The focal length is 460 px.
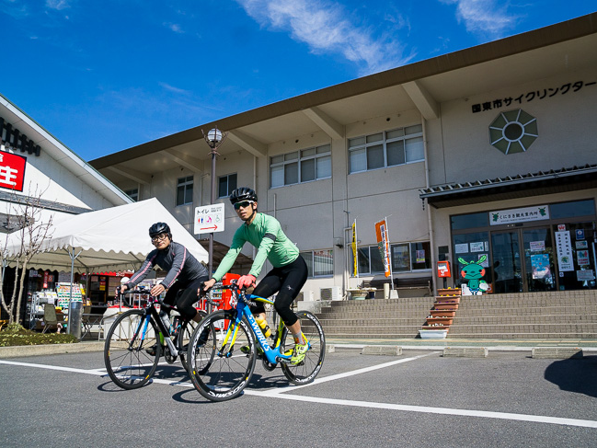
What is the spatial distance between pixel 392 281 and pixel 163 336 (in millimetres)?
13087

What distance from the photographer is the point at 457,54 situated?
1581 centimetres

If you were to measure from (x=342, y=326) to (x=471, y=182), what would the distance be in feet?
23.6

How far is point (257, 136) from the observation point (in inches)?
891

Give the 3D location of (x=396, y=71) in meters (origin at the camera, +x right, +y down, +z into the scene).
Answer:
(3.69, -5.73, 17.03)

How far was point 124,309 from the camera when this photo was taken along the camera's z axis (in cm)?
1044

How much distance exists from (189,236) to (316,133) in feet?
36.6

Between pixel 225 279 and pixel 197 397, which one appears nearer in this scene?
pixel 197 397

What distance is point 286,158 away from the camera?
22.8 meters

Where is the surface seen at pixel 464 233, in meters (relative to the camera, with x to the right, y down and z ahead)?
(6.32, 0.35, 17.18)

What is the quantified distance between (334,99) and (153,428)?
55.6ft

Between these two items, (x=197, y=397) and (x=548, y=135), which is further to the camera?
(x=548, y=135)

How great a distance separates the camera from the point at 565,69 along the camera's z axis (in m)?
16.0

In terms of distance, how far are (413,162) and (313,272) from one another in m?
6.59

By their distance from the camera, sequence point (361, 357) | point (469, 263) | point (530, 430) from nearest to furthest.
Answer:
point (530, 430) < point (361, 357) < point (469, 263)

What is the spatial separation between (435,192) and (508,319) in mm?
5954

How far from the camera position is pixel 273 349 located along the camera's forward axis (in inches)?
172

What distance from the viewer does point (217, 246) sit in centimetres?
2057

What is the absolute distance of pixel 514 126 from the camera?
16.9 metres

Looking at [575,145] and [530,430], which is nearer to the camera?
[530,430]

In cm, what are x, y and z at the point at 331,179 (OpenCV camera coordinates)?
(152, -203, 2089)

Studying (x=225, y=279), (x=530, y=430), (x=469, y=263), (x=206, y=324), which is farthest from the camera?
(x=469, y=263)

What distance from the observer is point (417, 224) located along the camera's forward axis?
60.0 feet
